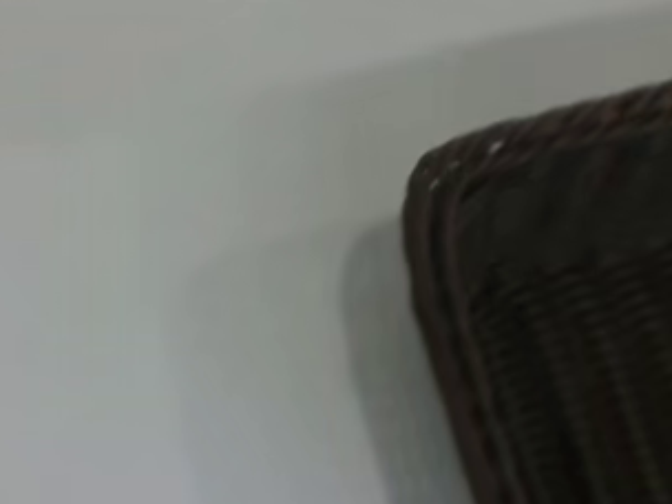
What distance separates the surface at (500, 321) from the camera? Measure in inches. 19.8 inches or so.
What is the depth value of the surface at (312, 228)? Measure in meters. Roughly 0.521 meters.
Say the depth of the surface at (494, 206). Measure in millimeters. The depth is 451 millimeters.
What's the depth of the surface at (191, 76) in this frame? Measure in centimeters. It's 53.8 centimeters away.
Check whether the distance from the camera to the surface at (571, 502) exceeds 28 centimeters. yep
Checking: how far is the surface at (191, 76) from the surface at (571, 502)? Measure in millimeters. Best guess: 220 millimeters.
